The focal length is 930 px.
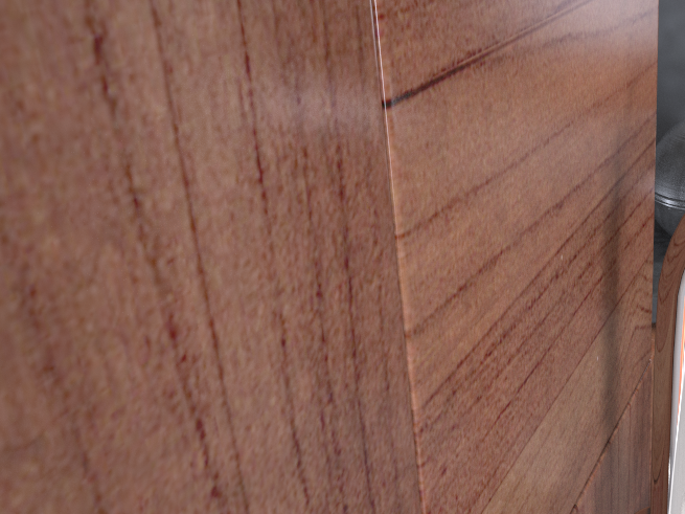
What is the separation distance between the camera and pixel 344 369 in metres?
0.25

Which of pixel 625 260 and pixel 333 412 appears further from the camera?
pixel 625 260

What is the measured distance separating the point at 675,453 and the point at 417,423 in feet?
0.59

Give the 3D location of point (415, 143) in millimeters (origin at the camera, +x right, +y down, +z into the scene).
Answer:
(21, -33, 267)

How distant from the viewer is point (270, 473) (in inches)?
8.7

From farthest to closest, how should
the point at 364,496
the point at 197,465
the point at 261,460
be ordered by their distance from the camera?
the point at 364,496
the point at 261,460
the point at 197,465

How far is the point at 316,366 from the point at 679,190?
1.57 feet

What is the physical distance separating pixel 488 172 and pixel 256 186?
0.13 metres

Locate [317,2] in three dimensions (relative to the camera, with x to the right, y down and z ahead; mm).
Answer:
(-6, -59, 217)

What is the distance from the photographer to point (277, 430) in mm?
222

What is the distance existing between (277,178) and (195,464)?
65 mm

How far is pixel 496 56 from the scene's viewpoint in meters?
0.31

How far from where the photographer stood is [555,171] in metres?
0.38

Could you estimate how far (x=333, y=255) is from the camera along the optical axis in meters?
0.23

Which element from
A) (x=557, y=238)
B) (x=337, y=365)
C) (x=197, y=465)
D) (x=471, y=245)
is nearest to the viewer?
(x=197, y=465)

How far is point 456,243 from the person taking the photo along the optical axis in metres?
0.30

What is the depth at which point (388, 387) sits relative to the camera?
27cm

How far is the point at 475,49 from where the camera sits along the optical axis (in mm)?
296

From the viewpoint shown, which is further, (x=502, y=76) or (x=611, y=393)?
(x=611, y=393)

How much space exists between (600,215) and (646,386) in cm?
18

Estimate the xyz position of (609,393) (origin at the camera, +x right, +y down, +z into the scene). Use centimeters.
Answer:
(15, 7, 50)

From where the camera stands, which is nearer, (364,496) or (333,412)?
(333,412)

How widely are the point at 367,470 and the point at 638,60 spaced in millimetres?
305
